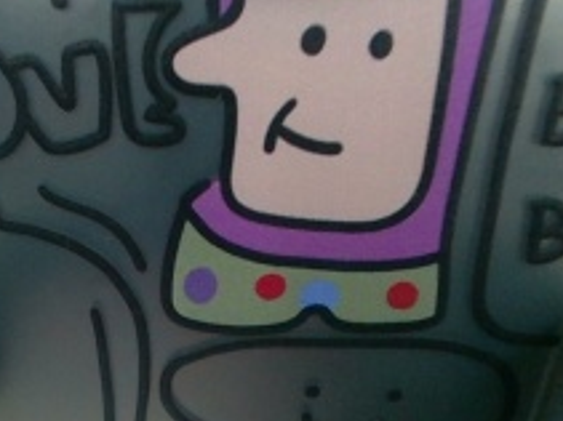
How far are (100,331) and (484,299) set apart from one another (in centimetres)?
4.3

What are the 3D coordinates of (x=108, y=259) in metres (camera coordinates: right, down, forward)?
(-0.019, 0.005, 0.061)

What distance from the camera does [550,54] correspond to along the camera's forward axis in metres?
0.06

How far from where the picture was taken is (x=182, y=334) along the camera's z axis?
0.215 feet

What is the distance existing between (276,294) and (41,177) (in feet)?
0.09

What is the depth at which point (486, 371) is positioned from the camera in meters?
0.07

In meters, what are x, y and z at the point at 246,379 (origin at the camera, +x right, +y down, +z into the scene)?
(-0.004, 0.020, 0.069)

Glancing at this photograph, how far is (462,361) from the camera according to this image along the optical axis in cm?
7.1

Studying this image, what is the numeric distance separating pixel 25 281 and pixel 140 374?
0.059 feet

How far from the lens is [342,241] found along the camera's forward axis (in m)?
0.06

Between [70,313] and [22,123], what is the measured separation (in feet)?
0.07

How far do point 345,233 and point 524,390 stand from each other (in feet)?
0.10

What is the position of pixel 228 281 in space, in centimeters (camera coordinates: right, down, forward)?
(-0.6, 0.8, 6.4)

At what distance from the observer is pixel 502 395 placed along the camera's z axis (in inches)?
2.88

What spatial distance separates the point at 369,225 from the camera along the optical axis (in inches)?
2.49

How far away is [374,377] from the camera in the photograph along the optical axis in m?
0.07

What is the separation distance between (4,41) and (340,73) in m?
0.03

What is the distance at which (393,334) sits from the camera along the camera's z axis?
0.224ft
